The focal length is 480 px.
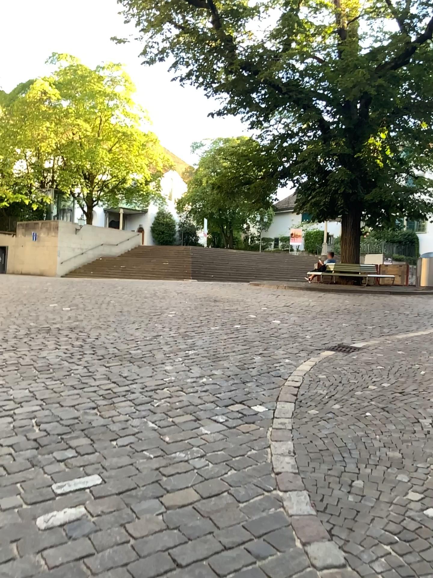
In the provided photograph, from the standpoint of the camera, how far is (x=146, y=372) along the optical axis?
4.91 meters

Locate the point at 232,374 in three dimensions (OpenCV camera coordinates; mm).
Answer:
(173, 953, 4961)

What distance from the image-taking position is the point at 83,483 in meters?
2.66

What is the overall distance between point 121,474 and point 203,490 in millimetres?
492

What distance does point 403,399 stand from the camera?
4172mm

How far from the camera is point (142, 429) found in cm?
349

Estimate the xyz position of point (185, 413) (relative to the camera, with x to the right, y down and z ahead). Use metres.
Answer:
(-0.25, 1.06, 3.88)

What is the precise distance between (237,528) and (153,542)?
1.38 feet

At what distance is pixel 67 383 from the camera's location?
4402 millimetres

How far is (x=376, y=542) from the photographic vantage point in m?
2.29

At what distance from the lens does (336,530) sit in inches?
94.5

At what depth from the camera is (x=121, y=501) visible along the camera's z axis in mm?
2516

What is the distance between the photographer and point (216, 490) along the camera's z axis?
8.88ft

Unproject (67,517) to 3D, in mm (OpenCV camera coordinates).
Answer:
(-723, 1145, 2342)
